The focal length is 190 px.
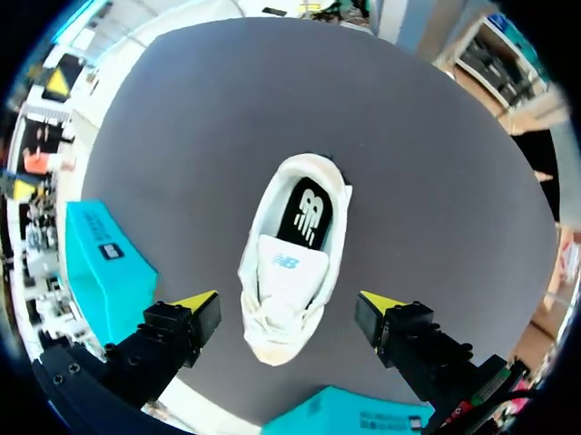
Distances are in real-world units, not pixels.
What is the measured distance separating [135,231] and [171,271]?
0.473 ft

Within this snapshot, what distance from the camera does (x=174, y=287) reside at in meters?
0.32

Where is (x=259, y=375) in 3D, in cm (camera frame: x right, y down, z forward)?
(-5.9, 30.6, 28.9)

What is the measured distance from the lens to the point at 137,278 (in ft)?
0.90

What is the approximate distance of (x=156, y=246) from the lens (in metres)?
0.32

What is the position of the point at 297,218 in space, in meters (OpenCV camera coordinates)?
(0.010, -0.004, 0.221)

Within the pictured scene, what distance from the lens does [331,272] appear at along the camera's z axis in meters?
0.17

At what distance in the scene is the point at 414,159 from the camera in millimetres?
226

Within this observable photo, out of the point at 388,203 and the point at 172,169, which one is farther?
the point at 172,169

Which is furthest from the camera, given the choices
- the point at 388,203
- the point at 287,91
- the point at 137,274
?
the point at 137,274

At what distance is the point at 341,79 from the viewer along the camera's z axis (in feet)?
0.79

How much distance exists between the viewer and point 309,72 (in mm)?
249

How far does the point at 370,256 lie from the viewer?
0.25m

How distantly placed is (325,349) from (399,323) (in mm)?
266

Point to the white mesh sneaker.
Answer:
[295,254]

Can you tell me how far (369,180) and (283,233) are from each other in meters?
0.14

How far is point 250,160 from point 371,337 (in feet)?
0.88

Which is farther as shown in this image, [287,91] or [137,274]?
[137,274]
